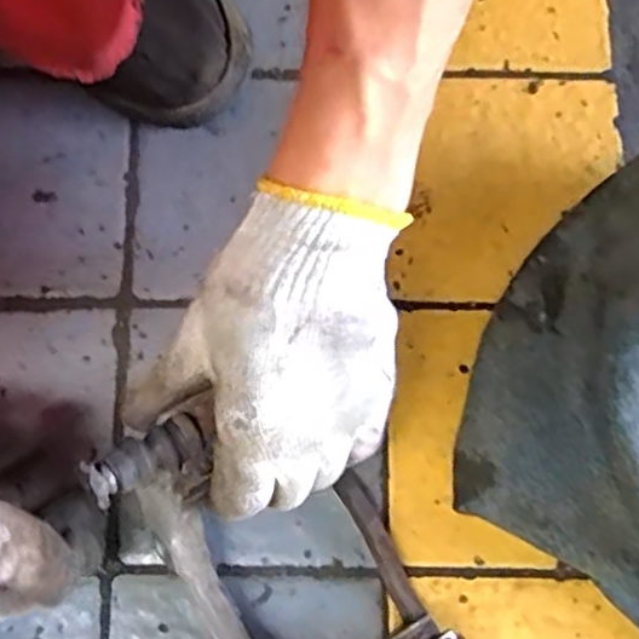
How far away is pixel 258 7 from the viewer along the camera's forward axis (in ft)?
1.794

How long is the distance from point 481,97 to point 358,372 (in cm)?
24.5

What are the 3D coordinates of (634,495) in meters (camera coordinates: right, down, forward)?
(0.148, 0.083, 0.394)

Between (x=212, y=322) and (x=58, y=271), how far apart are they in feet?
0.546

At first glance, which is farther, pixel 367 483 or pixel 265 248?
pixel 367 483

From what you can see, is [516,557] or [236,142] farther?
[236,142]

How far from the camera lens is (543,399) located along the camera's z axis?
44.4 cm

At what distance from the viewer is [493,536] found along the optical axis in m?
0.459

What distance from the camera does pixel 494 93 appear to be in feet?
1.765

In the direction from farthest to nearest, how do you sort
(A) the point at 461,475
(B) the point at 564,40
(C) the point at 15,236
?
(B) the point at 564,40 → (C) the point at 15,236 → (A) the point at 461,475

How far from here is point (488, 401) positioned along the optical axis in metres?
0.440

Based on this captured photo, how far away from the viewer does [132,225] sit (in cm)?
50.2

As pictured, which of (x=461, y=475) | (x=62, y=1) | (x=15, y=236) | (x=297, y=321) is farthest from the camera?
(x=15, y=236)

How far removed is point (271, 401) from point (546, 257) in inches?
7.12

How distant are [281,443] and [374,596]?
13.5 centimetres

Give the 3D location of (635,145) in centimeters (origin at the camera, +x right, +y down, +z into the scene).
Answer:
(19.9, -10.9, 53.9)

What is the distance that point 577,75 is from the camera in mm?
542

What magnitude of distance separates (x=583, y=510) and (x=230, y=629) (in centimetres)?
19.0

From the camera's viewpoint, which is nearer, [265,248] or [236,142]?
[265,248]

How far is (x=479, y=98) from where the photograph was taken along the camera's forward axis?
537 mm

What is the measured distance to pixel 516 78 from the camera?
0.541m

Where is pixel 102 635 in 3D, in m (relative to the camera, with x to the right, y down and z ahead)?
(-0.118, 0.172, 0.434)

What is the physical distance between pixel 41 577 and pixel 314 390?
0.138 meters
